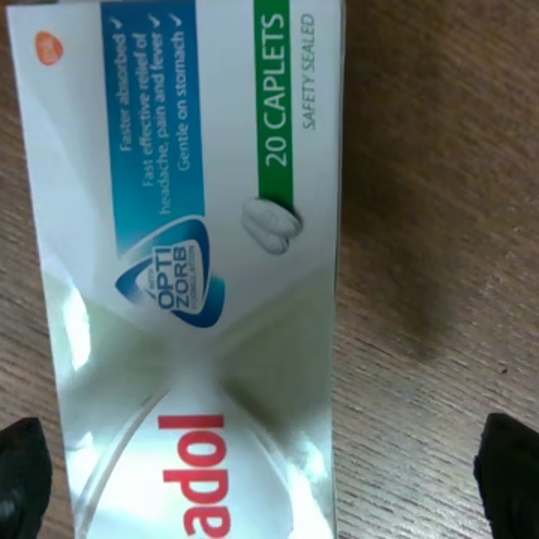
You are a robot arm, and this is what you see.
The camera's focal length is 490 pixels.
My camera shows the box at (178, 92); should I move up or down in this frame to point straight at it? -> up
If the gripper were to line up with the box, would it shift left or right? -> left
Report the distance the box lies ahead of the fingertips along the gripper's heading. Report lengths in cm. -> 0.5 cm
